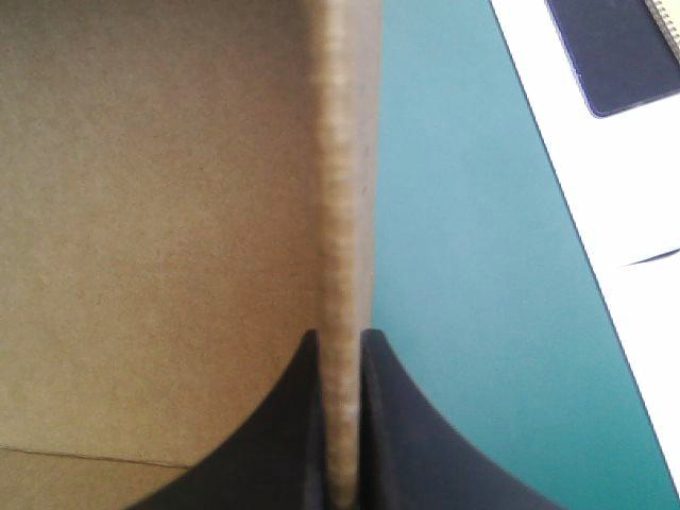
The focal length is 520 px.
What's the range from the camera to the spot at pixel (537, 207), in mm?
334 mm
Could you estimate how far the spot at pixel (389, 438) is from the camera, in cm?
7.7 cm
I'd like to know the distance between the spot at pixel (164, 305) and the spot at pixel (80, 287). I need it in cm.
3.3 cm
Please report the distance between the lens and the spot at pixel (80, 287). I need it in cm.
19.9 cm
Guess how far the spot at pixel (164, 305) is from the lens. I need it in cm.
19.6 cm
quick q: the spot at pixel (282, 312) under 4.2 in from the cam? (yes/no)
No
